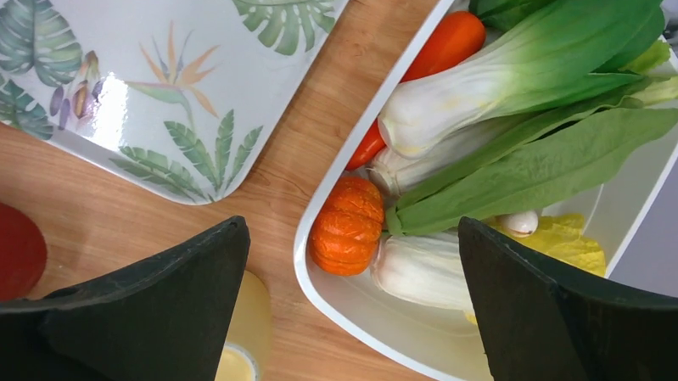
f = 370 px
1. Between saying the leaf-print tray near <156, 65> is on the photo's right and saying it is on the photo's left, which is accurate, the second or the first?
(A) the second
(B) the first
(A) the second
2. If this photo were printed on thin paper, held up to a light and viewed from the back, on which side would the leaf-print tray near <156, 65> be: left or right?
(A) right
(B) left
(A) right
